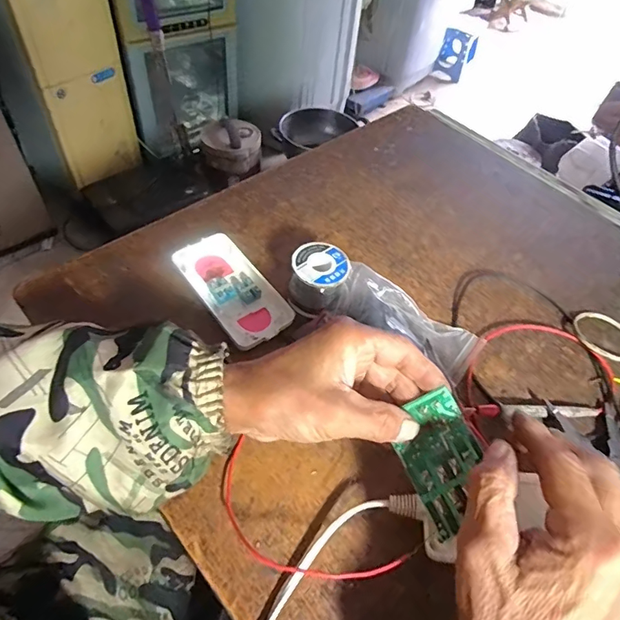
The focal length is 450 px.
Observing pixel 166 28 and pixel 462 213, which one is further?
pixel 166 28

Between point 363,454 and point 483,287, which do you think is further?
point 483,287

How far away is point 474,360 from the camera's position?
406 mm

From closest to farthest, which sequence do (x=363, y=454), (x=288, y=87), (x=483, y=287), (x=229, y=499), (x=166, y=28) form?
(x=229, y=499), (x=363, y=454), (x=483, y=287), (x=166, y=28), (x=288, y=87)

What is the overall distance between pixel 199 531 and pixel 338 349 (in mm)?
159

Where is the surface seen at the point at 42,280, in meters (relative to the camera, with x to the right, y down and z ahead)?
(-0.246, -0.027, 0.405)

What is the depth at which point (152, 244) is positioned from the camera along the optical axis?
17.47 inches

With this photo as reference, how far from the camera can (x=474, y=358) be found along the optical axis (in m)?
0.41

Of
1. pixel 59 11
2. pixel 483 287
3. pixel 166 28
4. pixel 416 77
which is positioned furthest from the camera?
pixel 416 77

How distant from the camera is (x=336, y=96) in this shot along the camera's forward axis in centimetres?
198.2

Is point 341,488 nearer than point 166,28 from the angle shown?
Yes

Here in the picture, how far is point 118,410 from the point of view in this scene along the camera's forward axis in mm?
260

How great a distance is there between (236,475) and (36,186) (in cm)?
133.2

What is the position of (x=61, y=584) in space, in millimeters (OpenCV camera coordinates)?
(-268, 295, 481)

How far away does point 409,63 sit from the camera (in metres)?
2.33

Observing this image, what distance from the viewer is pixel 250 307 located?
41.3 centimetres

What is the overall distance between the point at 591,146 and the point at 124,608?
1.93 m

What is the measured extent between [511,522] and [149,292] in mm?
339

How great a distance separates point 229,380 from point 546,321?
33.8cm

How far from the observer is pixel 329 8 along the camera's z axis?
63.83 inches

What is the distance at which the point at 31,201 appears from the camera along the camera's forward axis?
130.4cm

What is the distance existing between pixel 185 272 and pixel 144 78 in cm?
128.6

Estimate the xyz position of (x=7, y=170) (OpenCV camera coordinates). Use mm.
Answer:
(-843, -388, 1220)
